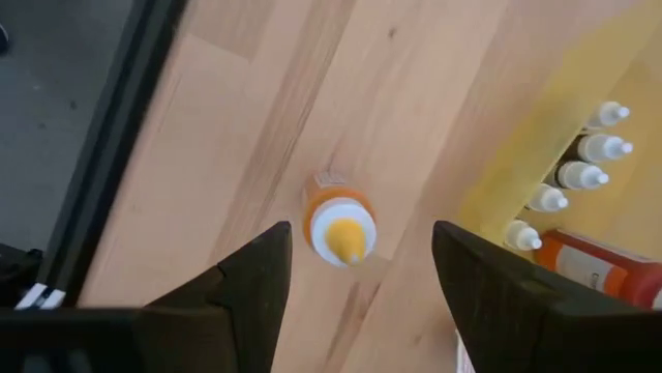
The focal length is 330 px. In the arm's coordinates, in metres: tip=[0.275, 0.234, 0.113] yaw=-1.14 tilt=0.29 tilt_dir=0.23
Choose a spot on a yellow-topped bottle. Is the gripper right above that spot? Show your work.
Yellow-topped bottle: at (339, 228)
Spot straight below the gripper: (355, 230)
Offset right in the picture: about -0.006 m
Offset up in the picture: about 0.001 m
Picture right, in the arm's axes = (cos(yaw), sin(yaw)) = (cos(-1.14), sin(-1.14)) = (0.418, -0.909)
Picture up, in the arm's axes = (-sin(yaw), cos(yaw)) = (0.909, 0.418)
Move = offset right * picture right + offset up * picture up = -0.006 * (0.418, -0.909) + 0.001 * (0.909, 0.418) = (-0.002, 0.006) m
New position = tip + move = (0.275, 0.234) + (-0.002, 0.006) = (0.273, 0.240) m
Distance to move = sqrt((-0.002)^2 + 0.006^2) = 0.006 m
Lined up (within 0.02 m)? 0.006 < 0.02, so yes
